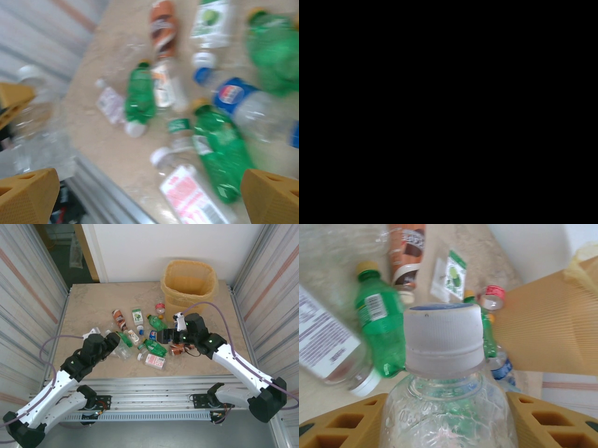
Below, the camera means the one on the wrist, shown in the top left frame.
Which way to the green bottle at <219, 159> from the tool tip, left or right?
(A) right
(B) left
(A)

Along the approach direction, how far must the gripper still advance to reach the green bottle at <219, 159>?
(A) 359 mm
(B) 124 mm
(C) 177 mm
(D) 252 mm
(B)

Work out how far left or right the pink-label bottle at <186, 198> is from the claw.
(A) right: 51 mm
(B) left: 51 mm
(A)

